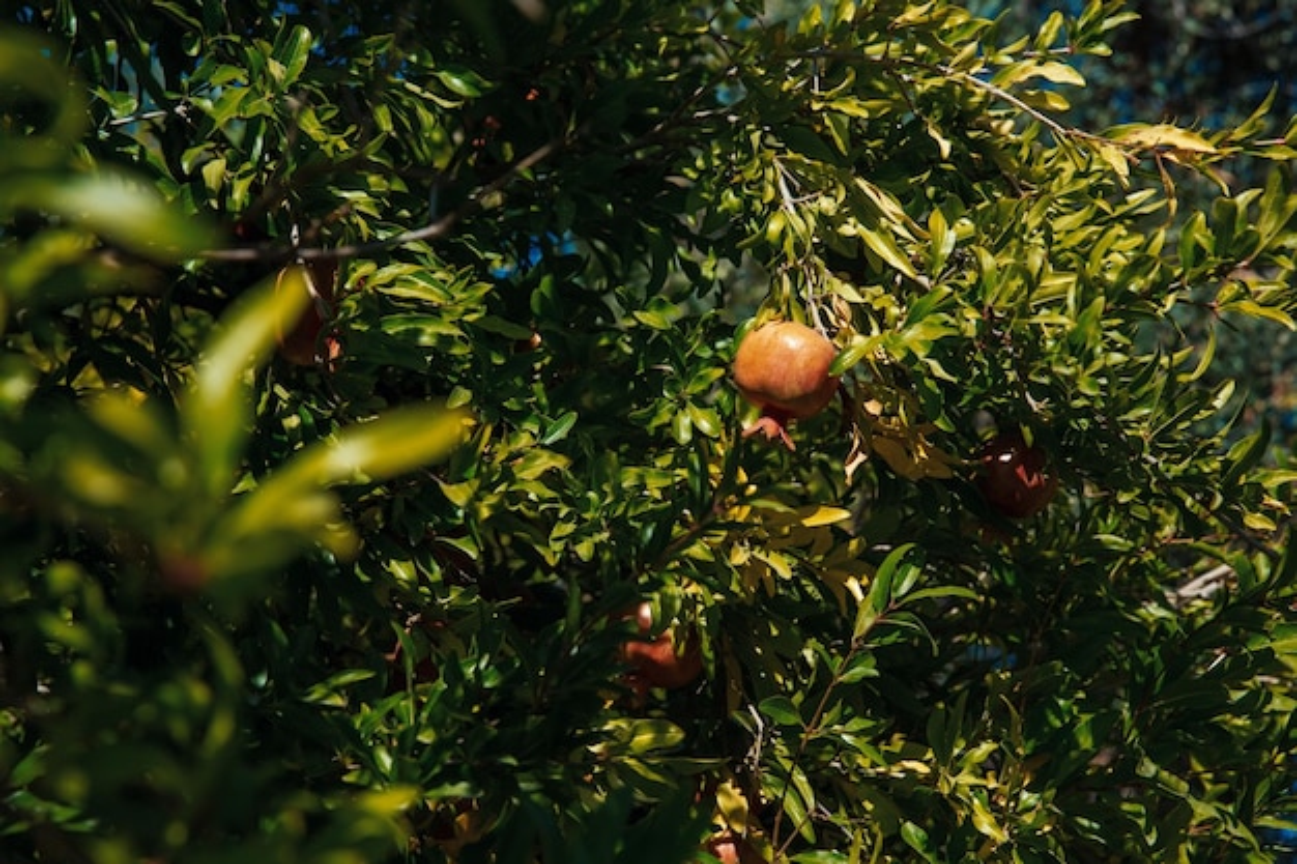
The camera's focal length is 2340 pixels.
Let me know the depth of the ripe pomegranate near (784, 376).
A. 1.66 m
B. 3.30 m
A

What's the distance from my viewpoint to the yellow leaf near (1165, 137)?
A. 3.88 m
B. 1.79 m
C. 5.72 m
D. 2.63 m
B

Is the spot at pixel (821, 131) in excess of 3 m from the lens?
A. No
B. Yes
A

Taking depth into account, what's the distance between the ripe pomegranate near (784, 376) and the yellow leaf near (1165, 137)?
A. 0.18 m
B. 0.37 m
B

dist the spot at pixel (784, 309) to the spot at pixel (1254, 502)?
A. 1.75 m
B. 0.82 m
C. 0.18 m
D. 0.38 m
D

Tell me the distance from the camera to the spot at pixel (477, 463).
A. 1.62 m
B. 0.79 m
A

